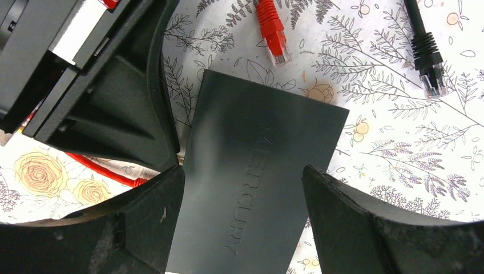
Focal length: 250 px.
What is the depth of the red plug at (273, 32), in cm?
15.9
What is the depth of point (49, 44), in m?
0.089
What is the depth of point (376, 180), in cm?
20.7
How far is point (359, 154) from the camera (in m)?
0.200
